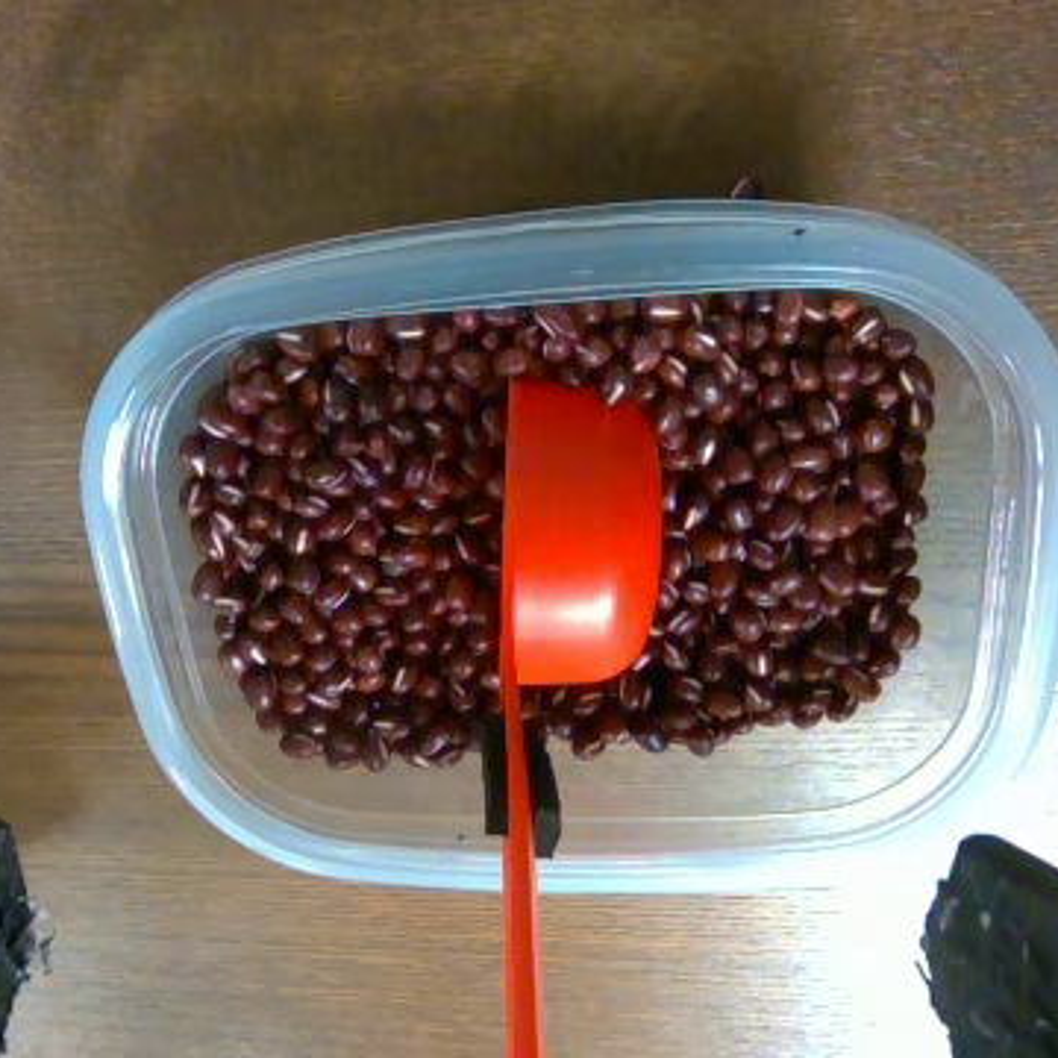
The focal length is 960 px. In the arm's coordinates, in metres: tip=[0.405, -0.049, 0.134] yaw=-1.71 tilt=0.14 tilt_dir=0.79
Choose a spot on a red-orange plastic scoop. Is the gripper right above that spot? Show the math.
Red-orange plastic scoop: pixel (580, 545)
Going straight down, the gripper lands at: (541, 580)
Offset right in the image ~ 0.007 m
Offset up in the image ~ 0.006 m
Image right, in the arm's axes = (cos(yaw), sin(yaw)) = (cos(-1.71), sin(-1.71)) = (-0.139, -0.990)
Image up, in the arm's axes = (-sin(yaw), cos(yaw)) = (0.990, -0.139)
Move = offset right * image right + offset up * image up = 0.007 * (-0.139, -0.990) + 0.006 * (0.990, -0.139) = (0.005, -0.008) m
New position = tip + move = (0.405, -0.049) + (0.005, -0.008) = (0.410, -0.057) m
Distance to move = sqrt(0.005**2 + (-0.008)**2) = 0.009 m
Lined up (within 0.02 m)? 0.009 < 0.02, so yes
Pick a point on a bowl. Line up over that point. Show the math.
Bowl: pixel (765, 818)
Going straight down, the gripper lands at: (541, 580)
Offset right in the image ~ 0.043 m
Offset up in the image ~ -0.047 m
Image right, in the arm's axes = (cos(yaw), sin(yaw)) = (cos(-1.71), sin(-1.71)) = (-0.139, -0.990)
Image up, in the arm's axes = (-sin(yaw), cos(yaw)) = (0.990, -0.139)
Move = offset right * image right + offset up * image up = 0.043 * (-0.139, -0.990) + (-0.047) * (0.990, -0.139) = (-0.053, -0.036) m
New position = tip + move = (0.405, -0.049) + (-0.053, -0.036) = (0.352, -0.085) m
Distance to move = sqrt((-0.053)**2 + (-0.036)**2) = 0.064 m
Lined up before the move (within 0.02 m)? 0.064 >= 0.02, so no
